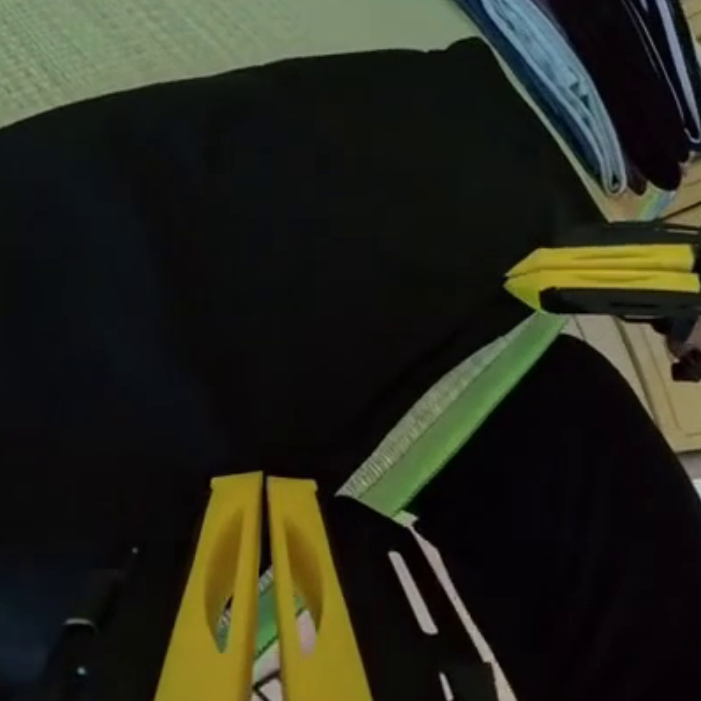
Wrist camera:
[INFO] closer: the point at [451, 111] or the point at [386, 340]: the point at [386, 340]
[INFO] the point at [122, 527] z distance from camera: 20 cm
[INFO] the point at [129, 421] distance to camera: 23 cm
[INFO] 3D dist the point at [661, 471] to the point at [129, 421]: 44 cm
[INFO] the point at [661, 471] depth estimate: 41 cm
